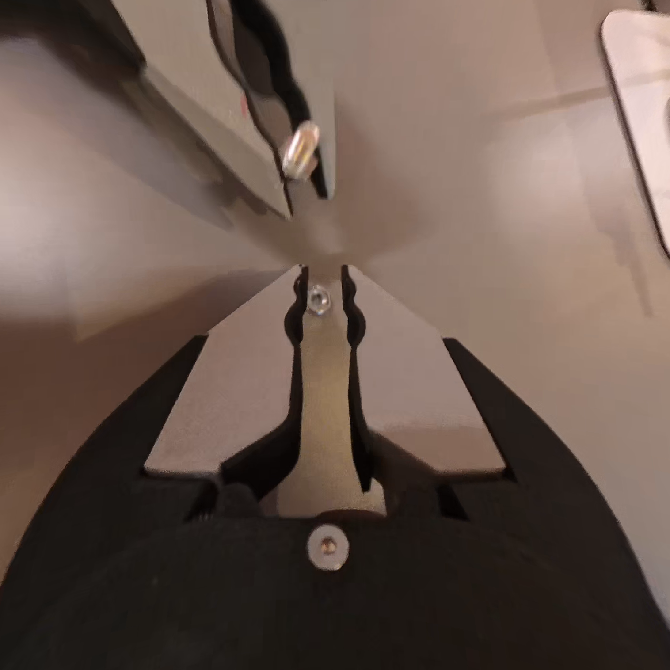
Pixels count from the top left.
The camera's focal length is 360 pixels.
How far off is the loose nut at (319,301) from whoever took this picture?
a) 19 cm
b) 10 cm
=> a
how far behind pixel (452,374), depth-wise, is pixel (605,402)?
a) 16 cm
b) 32 cm
=> a
In terms of depth, which comes first from the camera: pixel (226,562) or pixel (550,51)?
a) pixel (226,562)
b) pixel (550,51)
=> a
Need the farther of pixel (581,184) and pixel (314,109) from the camera.
a) pixel (581,184)
b) pixel (314,109)
=> a
